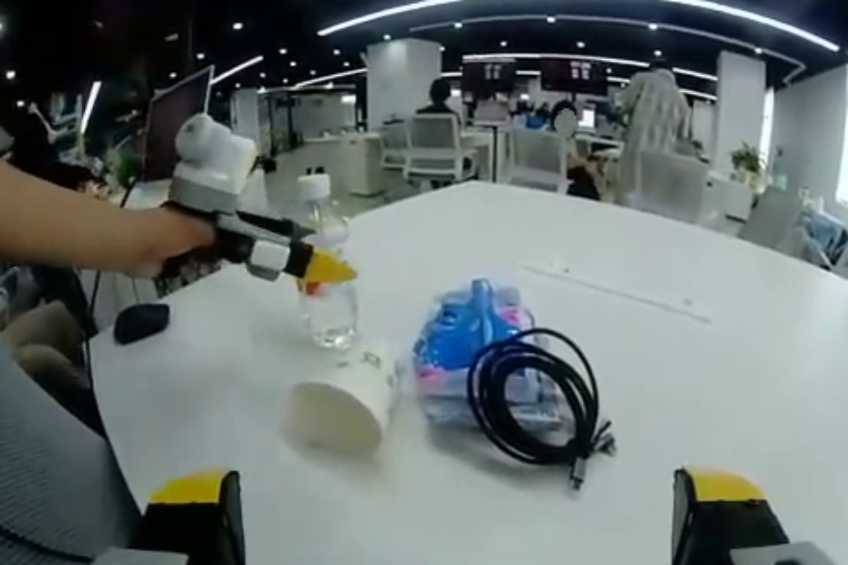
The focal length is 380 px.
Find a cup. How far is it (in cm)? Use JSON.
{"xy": [338, 411], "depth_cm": 25.1}
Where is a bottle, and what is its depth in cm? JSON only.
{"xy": [328, 302], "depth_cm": 34.8}
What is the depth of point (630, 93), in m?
2.07
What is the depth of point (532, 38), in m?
4.79
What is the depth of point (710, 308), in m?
0.47
